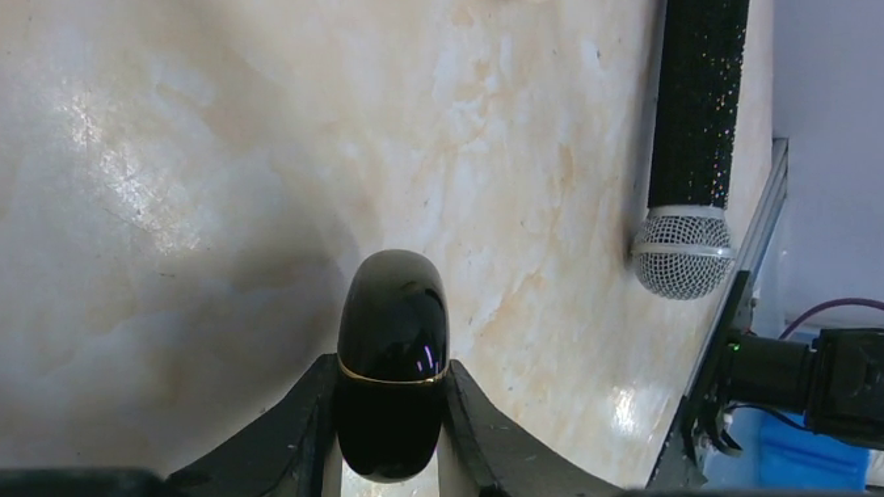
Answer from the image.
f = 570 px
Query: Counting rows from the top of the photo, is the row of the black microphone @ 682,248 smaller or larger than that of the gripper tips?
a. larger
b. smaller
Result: b.
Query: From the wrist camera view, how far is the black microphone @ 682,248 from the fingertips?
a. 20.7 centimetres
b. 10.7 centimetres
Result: a.
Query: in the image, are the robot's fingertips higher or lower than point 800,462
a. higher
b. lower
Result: a.
